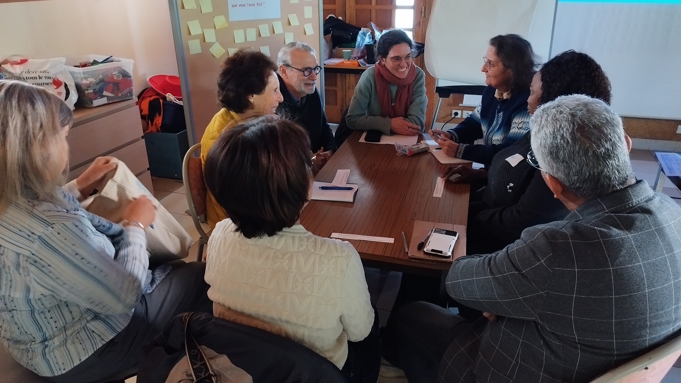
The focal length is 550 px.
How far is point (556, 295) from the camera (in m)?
1.213
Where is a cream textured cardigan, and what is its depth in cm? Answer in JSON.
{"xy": [293, 285], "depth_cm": 125.8}
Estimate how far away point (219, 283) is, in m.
1.317
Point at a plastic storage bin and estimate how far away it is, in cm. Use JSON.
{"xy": [101, 80], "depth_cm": 287.4}
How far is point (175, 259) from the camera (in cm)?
184.7
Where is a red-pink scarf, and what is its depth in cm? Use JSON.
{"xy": [399, 94], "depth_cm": 275.1}
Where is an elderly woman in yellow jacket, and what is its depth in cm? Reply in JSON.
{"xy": [240, 103], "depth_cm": 209.4}
